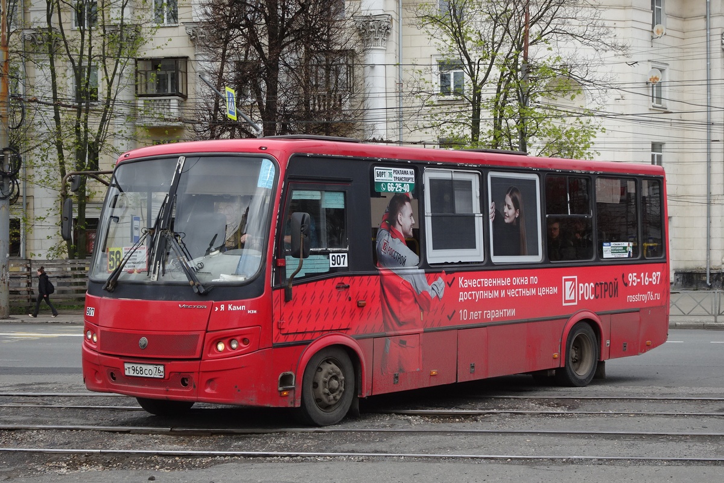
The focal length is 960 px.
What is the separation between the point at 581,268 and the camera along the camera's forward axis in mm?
12875

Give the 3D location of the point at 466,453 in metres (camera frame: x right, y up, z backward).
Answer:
(0.89, -1.80, -8.16)

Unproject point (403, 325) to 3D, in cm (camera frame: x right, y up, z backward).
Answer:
(44, -90, -1030)

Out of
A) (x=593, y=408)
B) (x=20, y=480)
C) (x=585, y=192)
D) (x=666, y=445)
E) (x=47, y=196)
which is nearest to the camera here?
(x=20, y=480)

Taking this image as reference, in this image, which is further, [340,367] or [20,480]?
[340,367]

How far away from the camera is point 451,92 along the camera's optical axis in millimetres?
31844

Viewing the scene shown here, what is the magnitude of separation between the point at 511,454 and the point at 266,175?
3372mm

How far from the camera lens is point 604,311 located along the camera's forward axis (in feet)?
43.7

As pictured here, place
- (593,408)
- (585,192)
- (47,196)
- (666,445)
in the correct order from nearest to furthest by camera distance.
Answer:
(666,445) → (593,408) → (585,192) → (47,196)

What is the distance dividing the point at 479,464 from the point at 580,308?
5567mm

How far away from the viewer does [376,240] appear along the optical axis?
10070 mm

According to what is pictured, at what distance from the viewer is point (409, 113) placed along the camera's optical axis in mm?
37906

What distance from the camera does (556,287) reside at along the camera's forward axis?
12.4 metres

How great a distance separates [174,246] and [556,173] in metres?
5.70

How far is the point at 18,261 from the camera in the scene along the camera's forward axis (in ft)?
108

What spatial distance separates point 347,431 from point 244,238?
6.83ft

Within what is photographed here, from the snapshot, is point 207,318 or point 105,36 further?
point 105,36

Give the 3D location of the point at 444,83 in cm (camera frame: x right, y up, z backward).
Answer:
(337, 644, -3906)

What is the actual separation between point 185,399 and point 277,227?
70.2 inches

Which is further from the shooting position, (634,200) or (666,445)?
(634,200)

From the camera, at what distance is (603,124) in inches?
1554

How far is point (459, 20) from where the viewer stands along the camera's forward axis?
31703 millimetres

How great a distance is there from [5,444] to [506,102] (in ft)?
79.7
